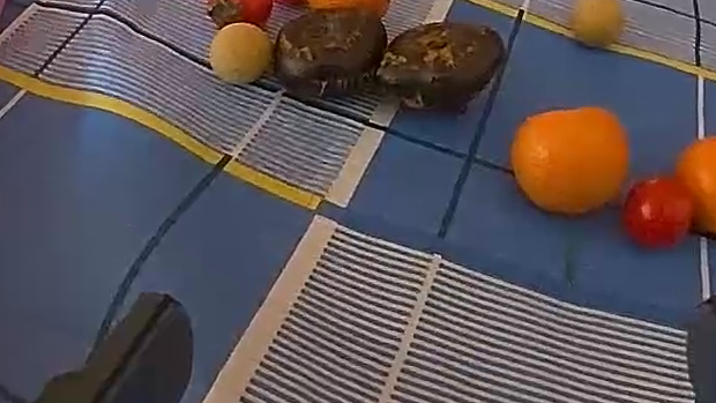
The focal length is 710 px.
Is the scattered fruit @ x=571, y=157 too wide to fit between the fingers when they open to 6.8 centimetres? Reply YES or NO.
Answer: NO
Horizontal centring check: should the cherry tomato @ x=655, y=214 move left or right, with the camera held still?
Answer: Left
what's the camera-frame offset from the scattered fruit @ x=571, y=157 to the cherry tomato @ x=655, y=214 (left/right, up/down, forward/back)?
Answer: 3.1 centimetres right / 2.0 centimetres down / 0.2 centimetres forward
